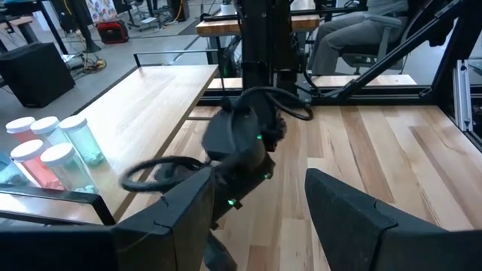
What lateral correction lines the TCP up with the white cap at <17, 126>, in cm?
left: 26 centimetres
remaining fingertip advance to the white cap at <17, 126>, in cm?
about 16 centimetres
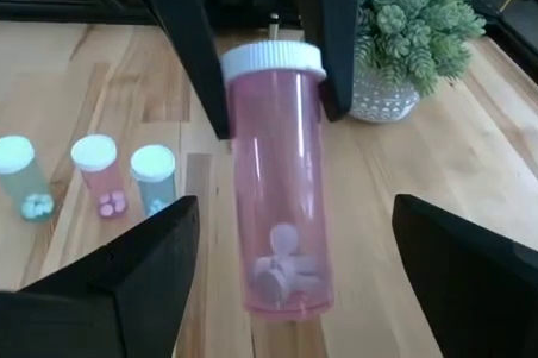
What lateral correction lines the TCP up with the green plant, in cm?
right: 11 centimetres
remaining fingertip advance to the pink bottle at <275, 74>, in cm?
about 1 centimetre
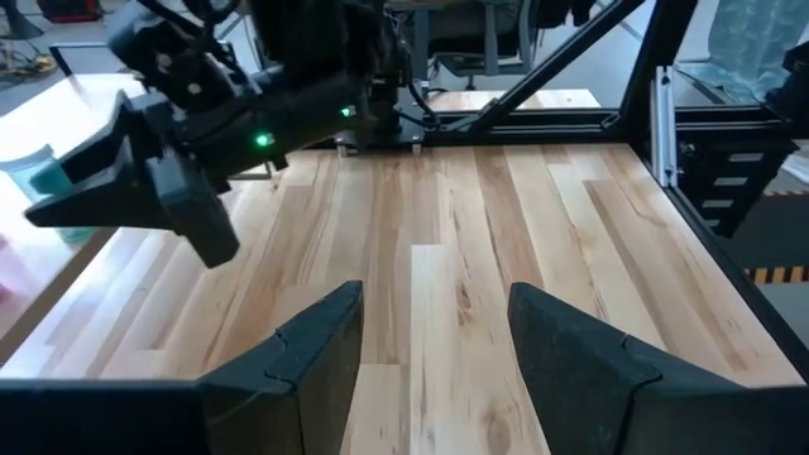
What lateral correction lines the TCP up with the white cap, in cm?
left: 23 centimetres
remaining fingertip advance to the white cap, in cm?
about 14 centimetres
